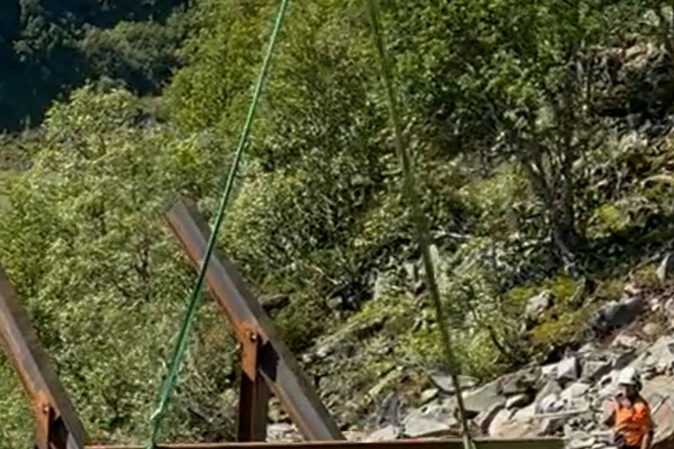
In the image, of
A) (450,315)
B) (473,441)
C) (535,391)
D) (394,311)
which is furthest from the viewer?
(394,311)

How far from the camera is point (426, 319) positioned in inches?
1172

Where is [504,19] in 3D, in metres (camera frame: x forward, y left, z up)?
(29.64, -3.31, 4.05)

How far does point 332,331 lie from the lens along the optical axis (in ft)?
116

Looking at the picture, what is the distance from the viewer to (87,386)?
3001 cm

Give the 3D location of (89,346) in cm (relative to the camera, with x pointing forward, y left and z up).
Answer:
(3039, 510, -252)

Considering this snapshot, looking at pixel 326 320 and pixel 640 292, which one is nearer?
pixel 640 292

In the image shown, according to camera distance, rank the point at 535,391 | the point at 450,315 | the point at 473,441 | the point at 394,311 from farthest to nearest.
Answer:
the point at 394,311 > the point at 450,315 > the point at 535,391 > the point at 473,441

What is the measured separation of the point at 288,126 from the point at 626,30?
8686 mm

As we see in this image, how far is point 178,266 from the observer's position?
31.6 metres

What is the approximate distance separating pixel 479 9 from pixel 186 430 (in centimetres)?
1009

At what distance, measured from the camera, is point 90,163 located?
34.6m

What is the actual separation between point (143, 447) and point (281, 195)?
27.8 m

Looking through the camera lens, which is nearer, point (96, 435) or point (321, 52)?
point (96, 435)

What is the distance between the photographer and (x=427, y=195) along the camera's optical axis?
113 ft

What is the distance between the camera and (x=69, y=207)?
3350 centimetres

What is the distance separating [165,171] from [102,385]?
6754mm

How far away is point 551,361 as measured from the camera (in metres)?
25.1

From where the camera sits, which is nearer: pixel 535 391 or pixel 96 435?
pixel 535 391

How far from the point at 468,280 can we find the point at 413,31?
5.76 meters

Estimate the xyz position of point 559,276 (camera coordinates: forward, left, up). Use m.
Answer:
(31.06, -4.68, -1.10)

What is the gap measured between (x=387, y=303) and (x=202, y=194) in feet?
20.9

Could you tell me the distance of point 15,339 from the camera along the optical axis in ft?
34.8
